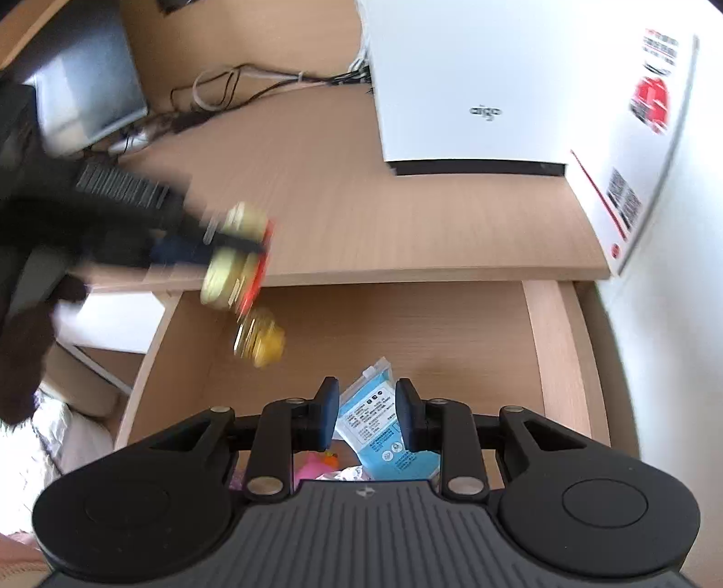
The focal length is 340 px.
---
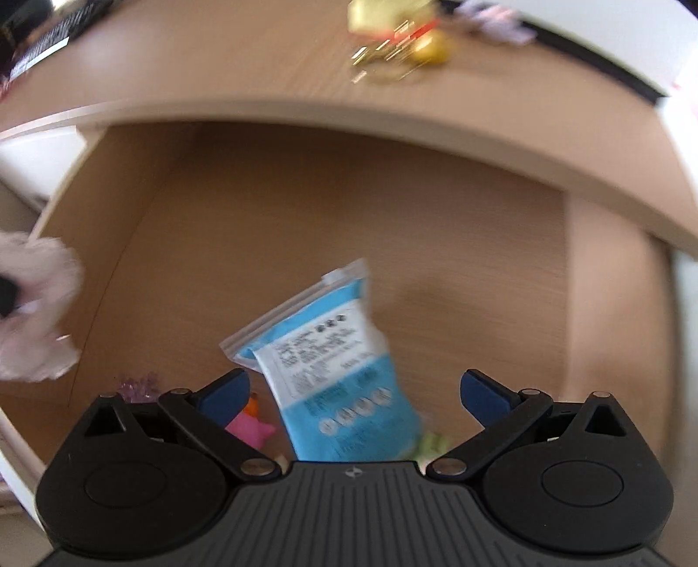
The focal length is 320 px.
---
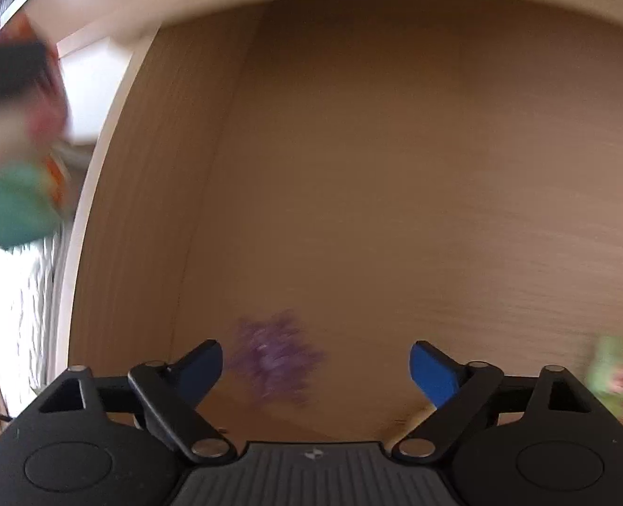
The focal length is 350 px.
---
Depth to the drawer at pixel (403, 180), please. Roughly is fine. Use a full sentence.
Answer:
From the viewpoint of this photo, the drawer at pixel (403, 180) is 19cm away.
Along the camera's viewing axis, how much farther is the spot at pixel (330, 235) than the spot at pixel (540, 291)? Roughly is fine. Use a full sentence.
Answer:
The spot at pixel (330, 235) is farther from the camera than the spot at pixel (540, 291) by 4cm.
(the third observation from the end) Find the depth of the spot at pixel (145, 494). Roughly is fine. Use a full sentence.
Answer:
In camera coordinates, the spot at pixel (145, 494) has a depth of 4cm.
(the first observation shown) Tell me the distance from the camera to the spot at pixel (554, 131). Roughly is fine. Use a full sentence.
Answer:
The spot at pixel (554, 131) is at a depth of 28cm.
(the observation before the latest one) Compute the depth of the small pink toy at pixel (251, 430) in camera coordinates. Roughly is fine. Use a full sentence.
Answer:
The small pink toy at pixel (251, 430) appears at a camera distance of 17cm.
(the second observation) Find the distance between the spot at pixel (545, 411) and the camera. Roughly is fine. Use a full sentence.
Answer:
The z-distance from the camera to the spot at pixel (545, 411) is 7cm.
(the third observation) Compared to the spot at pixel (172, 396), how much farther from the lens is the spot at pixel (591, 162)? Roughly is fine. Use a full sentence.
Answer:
The extra depth of the spot at pixel (591, 162) over the spot at pixel (172, 396) is 8cm.
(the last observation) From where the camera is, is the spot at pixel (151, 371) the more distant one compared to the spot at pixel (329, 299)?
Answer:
No
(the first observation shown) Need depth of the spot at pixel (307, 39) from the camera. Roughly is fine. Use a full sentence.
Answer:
From the lens, the spot at pixel (307, 39) is about 58cm away.
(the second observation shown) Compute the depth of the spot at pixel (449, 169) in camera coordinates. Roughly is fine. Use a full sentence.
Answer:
The scene depth at the spot at pixel (449, 169) is 24cm.
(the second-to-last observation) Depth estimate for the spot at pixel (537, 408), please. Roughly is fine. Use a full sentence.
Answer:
From the lens, the spot at pixel (537, 408) is about 7cm away.
